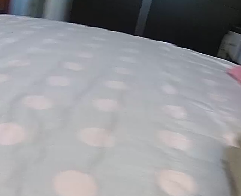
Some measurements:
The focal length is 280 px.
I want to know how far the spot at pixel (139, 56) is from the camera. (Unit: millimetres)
1153 millimetres
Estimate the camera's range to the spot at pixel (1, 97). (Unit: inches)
24.8 inches
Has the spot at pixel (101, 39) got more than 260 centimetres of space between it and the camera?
no
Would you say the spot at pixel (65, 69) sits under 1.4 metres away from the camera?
yes
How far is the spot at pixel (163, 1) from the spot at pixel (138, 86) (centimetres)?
170.8 centimetres
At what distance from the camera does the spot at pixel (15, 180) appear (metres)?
0.393 metres
